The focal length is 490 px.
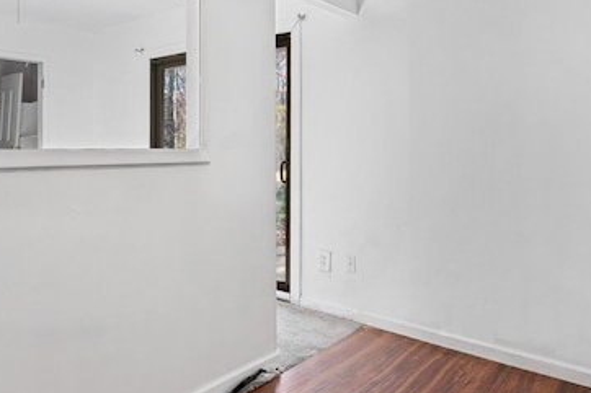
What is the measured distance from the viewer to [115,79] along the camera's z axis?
2.02 m

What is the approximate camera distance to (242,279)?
234 centimetres

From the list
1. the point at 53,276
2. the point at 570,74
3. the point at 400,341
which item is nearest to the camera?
the point at 53,276

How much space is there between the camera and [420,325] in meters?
3.03

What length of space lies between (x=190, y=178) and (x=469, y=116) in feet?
5.26

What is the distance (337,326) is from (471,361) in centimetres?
79

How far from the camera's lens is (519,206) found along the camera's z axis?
2648mm

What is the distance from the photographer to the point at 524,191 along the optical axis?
2.63 metres

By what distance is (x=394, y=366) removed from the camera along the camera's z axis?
2673 millimetres

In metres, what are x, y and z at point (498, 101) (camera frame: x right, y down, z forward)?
(1.07, -0.51, 2.65)

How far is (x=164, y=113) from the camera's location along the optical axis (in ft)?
6.91

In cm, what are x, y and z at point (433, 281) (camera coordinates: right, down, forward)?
(79, 48, 297)

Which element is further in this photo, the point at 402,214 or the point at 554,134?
the point at 402,214

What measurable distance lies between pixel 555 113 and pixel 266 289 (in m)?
1.68

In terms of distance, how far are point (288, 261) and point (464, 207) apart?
1.37 m

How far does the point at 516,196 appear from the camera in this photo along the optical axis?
8.70ft

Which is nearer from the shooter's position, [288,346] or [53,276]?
[53,276]

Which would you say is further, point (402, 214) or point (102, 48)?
point (402, 214)

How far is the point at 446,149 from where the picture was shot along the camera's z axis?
2837 mm

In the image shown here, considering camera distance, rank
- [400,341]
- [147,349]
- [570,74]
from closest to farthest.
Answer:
[147,349] → [570,74] → [400,341]

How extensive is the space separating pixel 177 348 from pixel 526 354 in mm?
1796

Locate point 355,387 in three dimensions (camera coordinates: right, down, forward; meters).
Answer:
(0.27, 0.90, 2.44)

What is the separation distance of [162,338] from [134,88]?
105 cm
